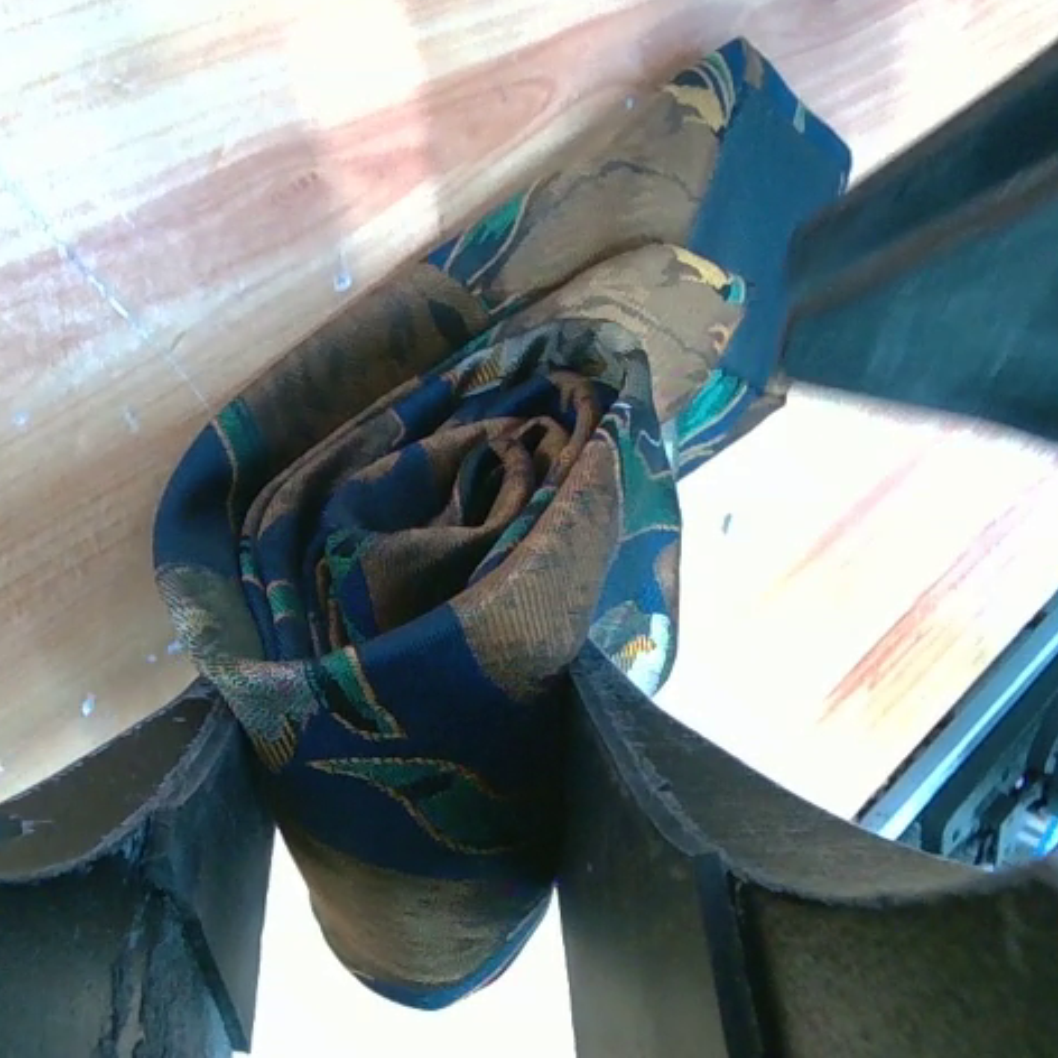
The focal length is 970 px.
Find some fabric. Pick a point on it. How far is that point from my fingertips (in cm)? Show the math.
Where the fingertips would meet: at (418, 643), depth ≈ 14.9 cm
Fabric: at (420, 530), depth ≈ 12.1 cm
Forward = object depth − fingertip depth = 12.1 − 14.9 = -2.8 cm
Right of the fingertips ≈ 0.0 cm
Down from the fingertips ≈ -1.7 cm
Straight-line distance = √(forward² + right² + down²) = √((-2.8)² + 0.0² + (-1.7)²) = 3.3 cm
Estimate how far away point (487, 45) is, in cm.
15.6
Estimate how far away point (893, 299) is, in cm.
12.3
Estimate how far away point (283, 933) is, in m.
0.19
